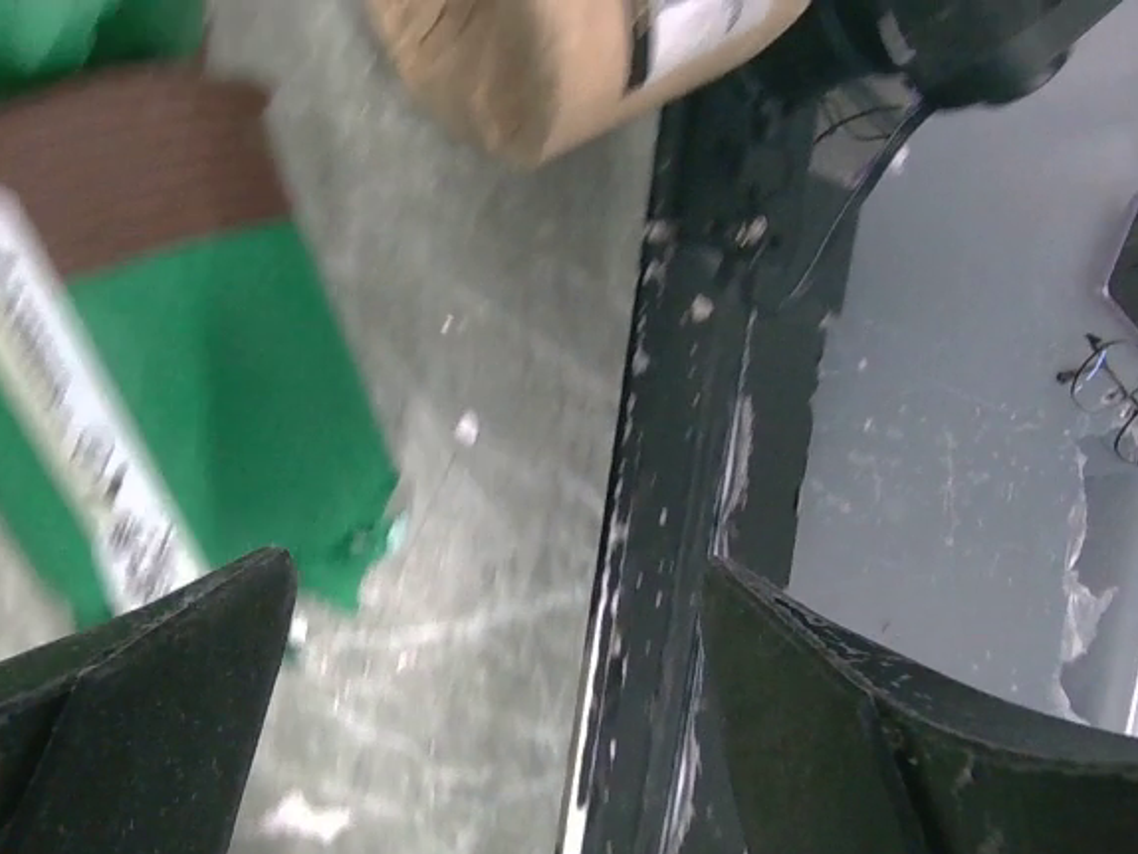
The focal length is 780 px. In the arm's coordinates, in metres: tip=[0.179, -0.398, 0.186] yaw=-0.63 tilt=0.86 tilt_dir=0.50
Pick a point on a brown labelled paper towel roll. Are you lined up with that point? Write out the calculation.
Brown labelled paper towel roll: pixel (530, 78)
Where the gripper would land if it went straight down: (341, 482)
Error right in the picture: about 0.046 m
Error up in the picture: about 0.131 m
Picture right, in the arm's axes = (cos(yaw), sin(yaw)) = (cos(-0.63), sin(-0.63)) = (0.808, -0.589)
Picture up, in the arm's axes = (-sin(yaw), cos(yaw)) = (0.589, 0.808)
Move = error right * picture right + error up * picture up = 0.046 * (0.808, -0.589) + 0.131 * (0.589, 0.808) = (0.114, 0.079) m
New position = tip + move = (0.179, -0.398) + (0.114, 0.079) = (0.293, -0.319) m
Length of the move = sqrt(0.114^2 + 0.079^2) = 0.139 m
Lined up (within 0.02 m)? 0.139 >= 0.02, so no
